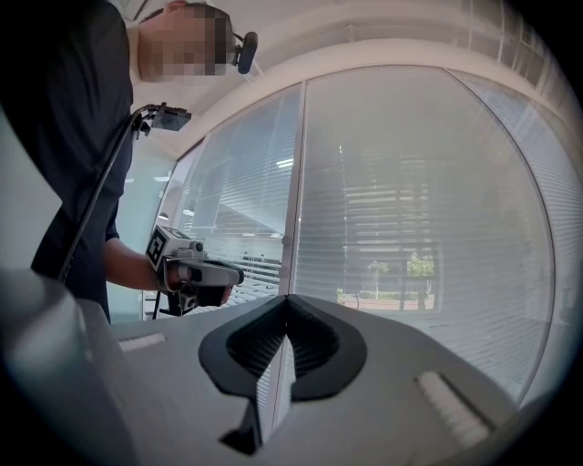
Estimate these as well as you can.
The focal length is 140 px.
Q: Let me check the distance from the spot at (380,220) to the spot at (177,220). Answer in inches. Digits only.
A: 48.5
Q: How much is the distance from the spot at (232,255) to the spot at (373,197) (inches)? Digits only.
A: 21.7
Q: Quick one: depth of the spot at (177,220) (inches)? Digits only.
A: 35.1
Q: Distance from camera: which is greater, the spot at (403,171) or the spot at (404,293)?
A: spot at (403,171)
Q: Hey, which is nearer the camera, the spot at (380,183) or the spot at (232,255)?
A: spot at (380,183)
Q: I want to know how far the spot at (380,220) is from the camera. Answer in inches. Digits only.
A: 12.6
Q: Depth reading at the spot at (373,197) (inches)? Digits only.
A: 13.7
